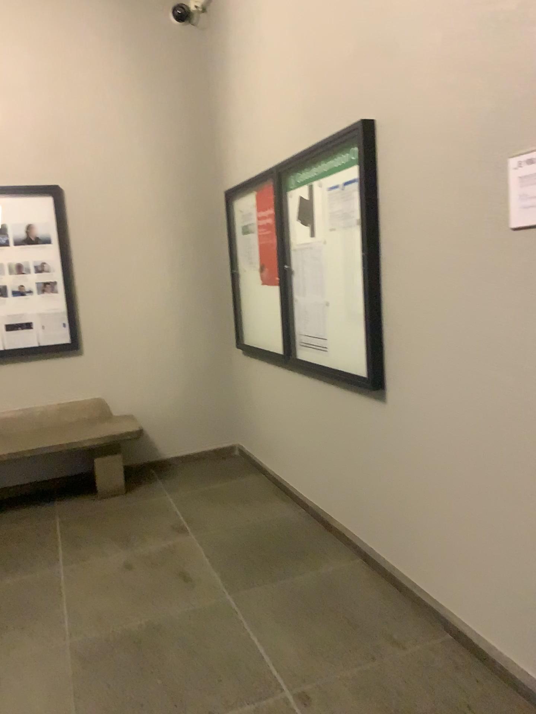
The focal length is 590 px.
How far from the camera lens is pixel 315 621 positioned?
94.9 inches

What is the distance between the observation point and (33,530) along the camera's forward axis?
3.53 m

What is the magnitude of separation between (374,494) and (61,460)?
216cm

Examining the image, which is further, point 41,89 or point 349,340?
point 41,89

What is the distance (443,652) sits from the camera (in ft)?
7.09

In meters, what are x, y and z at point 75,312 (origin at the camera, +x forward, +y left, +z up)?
(4.16, 1.34, 0.26)

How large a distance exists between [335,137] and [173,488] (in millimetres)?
2540

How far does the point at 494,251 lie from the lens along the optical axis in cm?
187

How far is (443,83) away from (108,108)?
111 inches

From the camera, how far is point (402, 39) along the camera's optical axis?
2.20 meters

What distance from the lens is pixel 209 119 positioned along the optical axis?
172 inches

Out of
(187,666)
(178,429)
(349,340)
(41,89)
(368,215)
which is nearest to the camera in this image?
(187,666)

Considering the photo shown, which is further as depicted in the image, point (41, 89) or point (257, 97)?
point (41, 89)

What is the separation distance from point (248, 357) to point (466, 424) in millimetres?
2360

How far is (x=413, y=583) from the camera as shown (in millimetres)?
2516

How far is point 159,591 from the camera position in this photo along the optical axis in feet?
8.96

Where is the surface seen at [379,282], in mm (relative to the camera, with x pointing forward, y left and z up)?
(2500, -475, 284)

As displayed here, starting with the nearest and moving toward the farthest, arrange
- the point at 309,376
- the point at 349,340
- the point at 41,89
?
the point at 349,340 < the point at 309,376 < the point at 41,89

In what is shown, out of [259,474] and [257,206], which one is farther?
[259,474]

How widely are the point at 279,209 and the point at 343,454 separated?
1.43 meters

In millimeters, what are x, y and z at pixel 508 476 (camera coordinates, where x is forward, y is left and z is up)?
(1919, -779, -413)

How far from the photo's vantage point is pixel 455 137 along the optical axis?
78.2 inches

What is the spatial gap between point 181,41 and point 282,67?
1.38 metres
